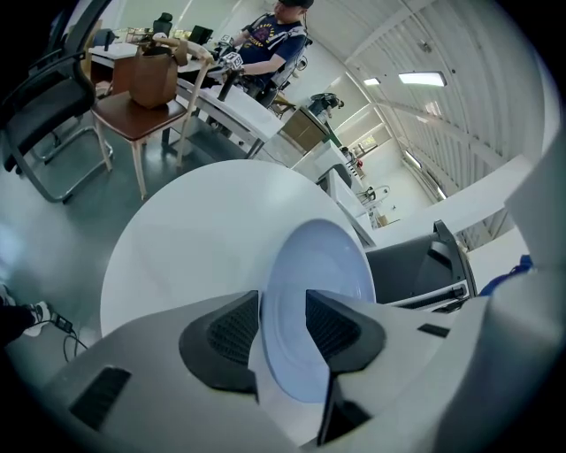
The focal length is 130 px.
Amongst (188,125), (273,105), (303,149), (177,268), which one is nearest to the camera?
(177,268)

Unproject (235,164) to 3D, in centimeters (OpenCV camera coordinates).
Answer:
(-6.7, -8.7, 17.4)

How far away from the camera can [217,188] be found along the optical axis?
146 millimetres

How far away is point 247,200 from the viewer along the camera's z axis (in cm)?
17.0

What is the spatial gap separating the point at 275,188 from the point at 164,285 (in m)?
0.19

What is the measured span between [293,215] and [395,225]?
1313 millimetres

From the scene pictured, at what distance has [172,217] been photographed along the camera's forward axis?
0.11 metres

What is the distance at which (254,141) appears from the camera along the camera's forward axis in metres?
0.65

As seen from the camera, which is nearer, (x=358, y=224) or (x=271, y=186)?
(x=271, y=186)

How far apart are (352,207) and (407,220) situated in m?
0.57

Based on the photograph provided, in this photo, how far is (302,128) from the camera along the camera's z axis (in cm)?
224.6

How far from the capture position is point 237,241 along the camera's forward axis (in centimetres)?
14.5

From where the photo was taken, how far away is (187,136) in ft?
2.28

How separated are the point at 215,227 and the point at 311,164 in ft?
10.24

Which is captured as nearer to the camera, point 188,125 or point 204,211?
point 204,211

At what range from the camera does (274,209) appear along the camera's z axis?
0.20m

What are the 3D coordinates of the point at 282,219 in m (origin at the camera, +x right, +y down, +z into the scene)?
(0.000, -0.009, 0.199)

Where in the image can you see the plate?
(322, 273)
